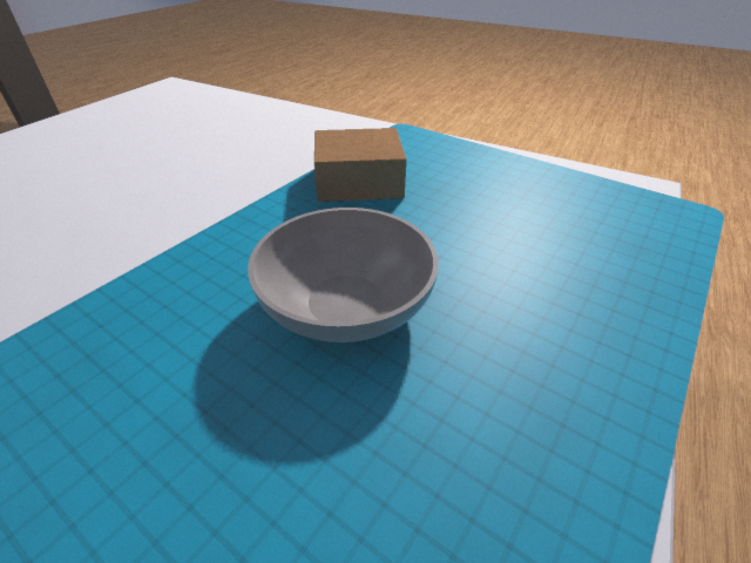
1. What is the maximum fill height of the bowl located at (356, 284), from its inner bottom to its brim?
39 millimeters
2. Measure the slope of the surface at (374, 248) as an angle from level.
44°
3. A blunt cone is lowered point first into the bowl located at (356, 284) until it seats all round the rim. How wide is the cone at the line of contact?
118 millimeters
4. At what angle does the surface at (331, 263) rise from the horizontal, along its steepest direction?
32°
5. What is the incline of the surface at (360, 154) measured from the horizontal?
0°
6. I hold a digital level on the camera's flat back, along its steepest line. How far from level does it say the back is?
49°
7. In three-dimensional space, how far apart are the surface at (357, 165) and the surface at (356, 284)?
130 millimeters
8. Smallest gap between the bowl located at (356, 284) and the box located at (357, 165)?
80 millimeters
